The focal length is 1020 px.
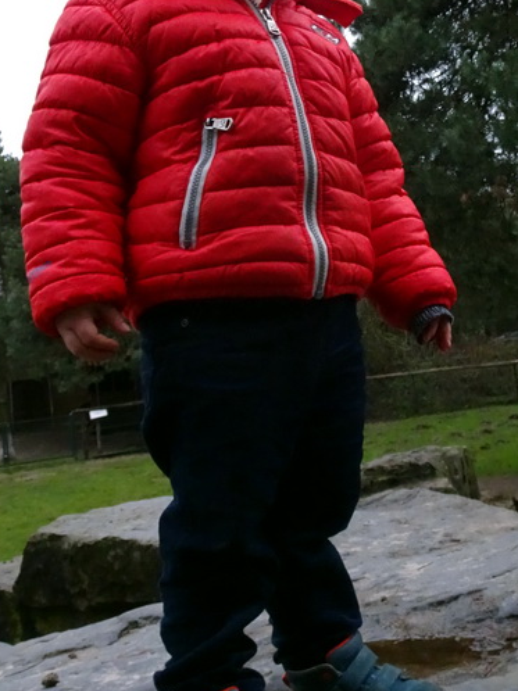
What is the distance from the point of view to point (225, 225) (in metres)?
1.64

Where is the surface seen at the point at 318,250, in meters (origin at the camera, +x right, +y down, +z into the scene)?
(0.10, -0.16, 1.70)

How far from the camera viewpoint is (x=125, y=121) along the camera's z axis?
175 cm

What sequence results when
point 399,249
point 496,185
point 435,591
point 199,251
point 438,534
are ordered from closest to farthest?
point 199,251 < point 399,249 < point 435,591 < point 438,534 < point 496,185

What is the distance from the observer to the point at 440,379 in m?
16.7

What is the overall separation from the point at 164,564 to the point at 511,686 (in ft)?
2.31

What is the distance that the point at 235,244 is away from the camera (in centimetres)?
163

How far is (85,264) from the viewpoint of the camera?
163 centimetres

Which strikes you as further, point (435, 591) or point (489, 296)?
point (489, 296)

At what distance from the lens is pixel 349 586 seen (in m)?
1.90

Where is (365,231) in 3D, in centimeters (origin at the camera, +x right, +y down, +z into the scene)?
(19, -21, 185)

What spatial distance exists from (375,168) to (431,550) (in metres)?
1.87

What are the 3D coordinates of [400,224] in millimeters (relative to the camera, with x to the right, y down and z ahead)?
(286, -245, 2043)

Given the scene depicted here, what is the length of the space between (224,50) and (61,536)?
11.4 ft

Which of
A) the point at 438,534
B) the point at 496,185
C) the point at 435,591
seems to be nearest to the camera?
the point at 435,591

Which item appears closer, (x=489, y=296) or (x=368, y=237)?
(x=368, y=237)

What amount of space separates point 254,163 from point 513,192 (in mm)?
6952

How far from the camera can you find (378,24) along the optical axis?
8098 millimetres

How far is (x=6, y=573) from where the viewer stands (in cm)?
529

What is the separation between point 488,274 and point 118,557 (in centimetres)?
532

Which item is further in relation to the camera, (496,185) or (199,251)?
(496,185)

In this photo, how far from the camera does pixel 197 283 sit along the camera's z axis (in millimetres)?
1626

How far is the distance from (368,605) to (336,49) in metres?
1.56
